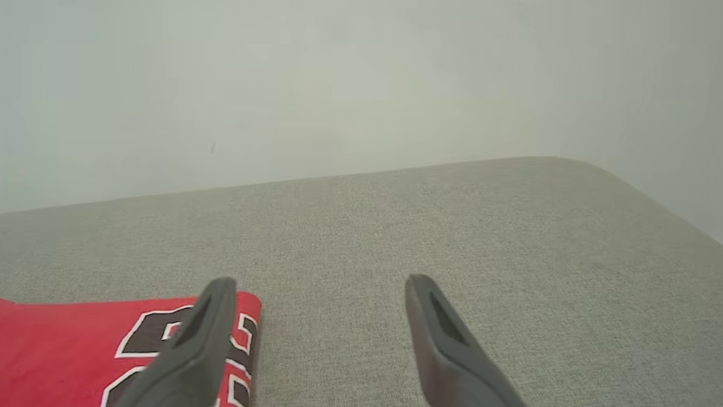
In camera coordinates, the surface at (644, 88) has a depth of 0.663 metres.
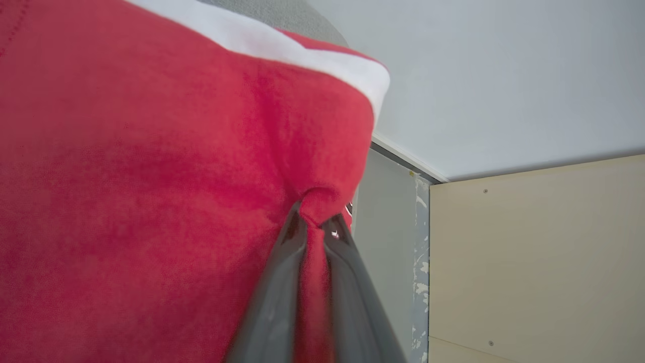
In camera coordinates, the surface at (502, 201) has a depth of 0.849 metres.
